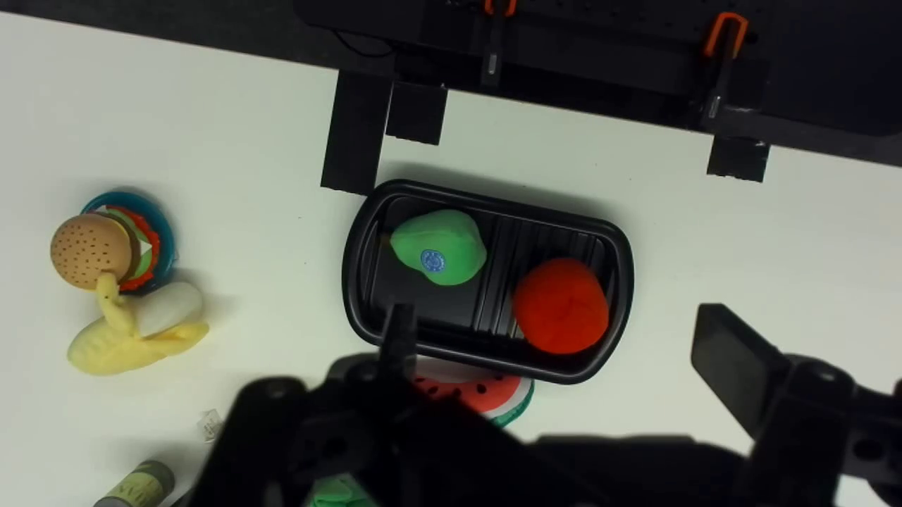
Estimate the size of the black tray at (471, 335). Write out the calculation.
Actual size ≈ 25.8 cm
Edge pixels: (344, 253), (629, 312)
Size in pixels = √((629 - 344)² + (312 - 253)²) = 291 px
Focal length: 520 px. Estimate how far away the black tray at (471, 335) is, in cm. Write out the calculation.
Depth = focal length × actual size / size in pixels = 520 × 25.8 / 291 = 46.1 cm
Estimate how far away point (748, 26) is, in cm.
47.9
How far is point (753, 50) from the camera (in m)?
0.484
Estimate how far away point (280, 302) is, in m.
0.503
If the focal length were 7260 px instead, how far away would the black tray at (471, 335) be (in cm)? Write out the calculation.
Depth = focal length × actual size / size in pixels = 7260 × 25.8 / 291 = 643.7 cm
